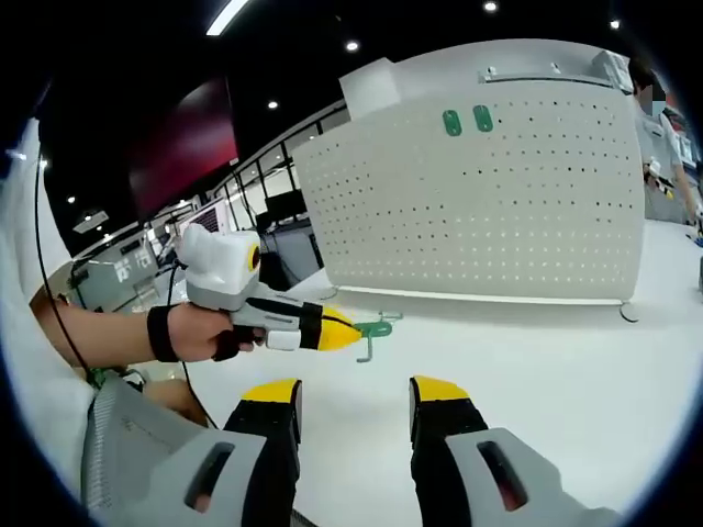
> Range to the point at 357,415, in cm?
Around 24.2 centimeters.
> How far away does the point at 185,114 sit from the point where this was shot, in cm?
49.0 centimeters.
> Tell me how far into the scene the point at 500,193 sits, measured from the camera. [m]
0.295 meters from the camera.
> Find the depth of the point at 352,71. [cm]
Around 215.7 centimeters.
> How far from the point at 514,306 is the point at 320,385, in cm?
34.9 centimeters or so.
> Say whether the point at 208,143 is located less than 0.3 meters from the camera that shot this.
Nope.
